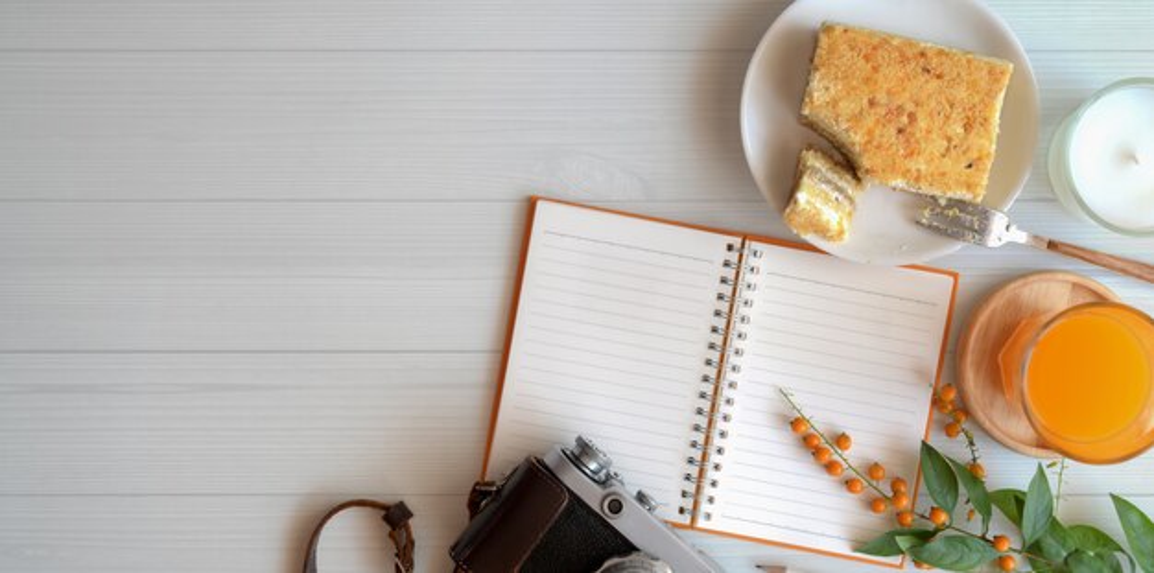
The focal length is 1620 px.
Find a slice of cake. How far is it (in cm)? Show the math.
Location: (907, 109)
Edges: (813, 65), (992, 150)
Size in the image = √((992 - 813)² + (150 - 65)²) = 198 px
Physical size ≈ 12.1 cm
Distance = focal length · physical size / size in the image = 1620 · 12.1 / 198 = 99.0 cm
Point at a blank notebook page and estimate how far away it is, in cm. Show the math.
Location: (612, 345)
Edges: (624, 220), (627, 481)
Size in the image = √((627 - 624)² + (481 - 220)²) = 261 px
Physical size ≈ 16.8 cm
Distance = focal length · physical size / size in the image = 1620 · 16.8 / 261 = 104.3 cm
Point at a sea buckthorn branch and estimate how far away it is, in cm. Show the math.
Location: (826, 441)
Edges: (778, 391), (887, 500)
Size in the image = √((887 - 778)² + (500 - 391)²) = 154 px
Physical size ≈ 9.8 cm
Distance = focal length · physical size / size in the image = 1620 · 9.8 / 154 = 103.1 cm
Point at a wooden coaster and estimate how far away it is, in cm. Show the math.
Location: (996, 336)
Edges: (983, 426), (1044, 273)
Size in the image = √((1044 - 983)² + (426 - 273)²) = 165 px
Physical size ≈ 10.4 cm
Distance = focal length · physical size / size in the image = 1620 · 10.4 / 165 = 102.1 cm
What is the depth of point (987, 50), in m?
1.004
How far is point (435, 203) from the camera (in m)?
1.051
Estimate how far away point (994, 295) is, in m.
1.025
